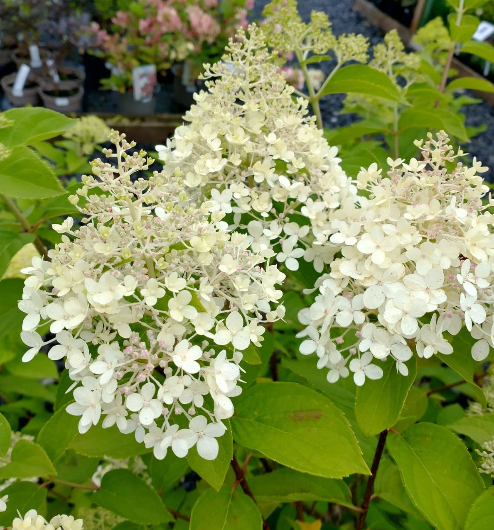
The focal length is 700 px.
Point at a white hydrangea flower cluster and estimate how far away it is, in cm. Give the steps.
Location: (148, 307)
Endpoints: (111, 134), (185, 453)
Size in pixels = √((185 − 111)² + (453 − 134)²) = 327 px
Real size ≈ 17.7 cm
Distance = focal length × real size ÷ size in pixels = 700 × 17.7 ÷ 327 = 37.9 cm
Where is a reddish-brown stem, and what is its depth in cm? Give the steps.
Location: (444, 387)
Endpoints: (425, 393), (465, 381)
Size in pixels = √((465 − 425)² + (393 − 381)²) = 42 px
Real size ≈ 3.6 cm
Distance = focal length × real size ÷ size in pixels = 700 × 3.6 ÷ 42 = 60.0 cm
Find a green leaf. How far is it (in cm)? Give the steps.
Location: (297, 430)
Endpoints: (237, 400), (368, 469)
Size in pixels = √((368 − 237)² + (469 − 400)²) = 148 px
Real size ≈ 8.5 cm
Distance = focal length × real size ÷ size in pixels = 700 × 8.5 ÷ 148 = 40.2 cm
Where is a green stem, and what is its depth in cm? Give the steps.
Location: (311, 89)
Endpoints: (298, 50), (322, 128)
Size in pixels = √((322 − 298)² + (128 − 50)²) = 82 px
Real size ≈ 6.7 cm
Distance = focal length × real size ÷ size in pixels = 700 × 6.7 ÷ 82 = 57.2 cm
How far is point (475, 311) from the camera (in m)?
0.386
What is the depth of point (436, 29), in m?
0.751
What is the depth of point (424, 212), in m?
0.400
